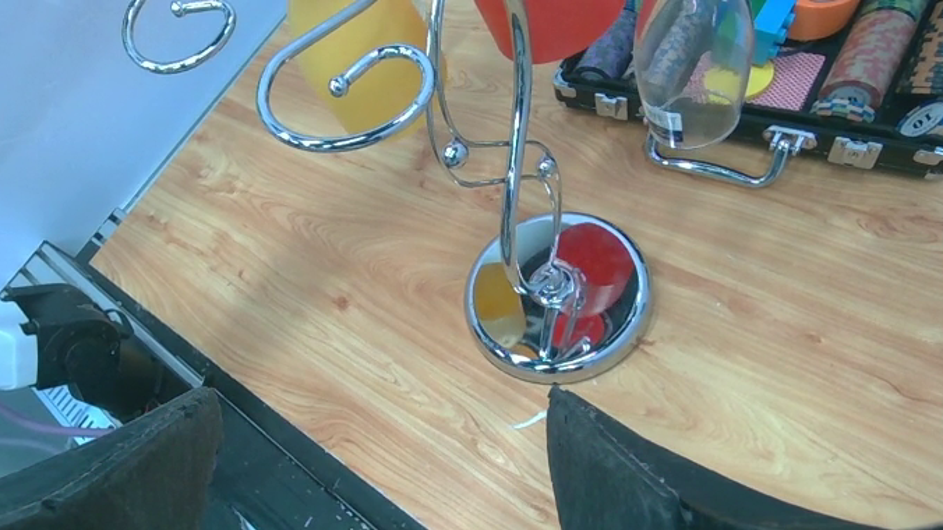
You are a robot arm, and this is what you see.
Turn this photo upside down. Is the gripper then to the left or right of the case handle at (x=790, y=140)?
Right

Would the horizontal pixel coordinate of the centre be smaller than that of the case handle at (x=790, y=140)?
Yes

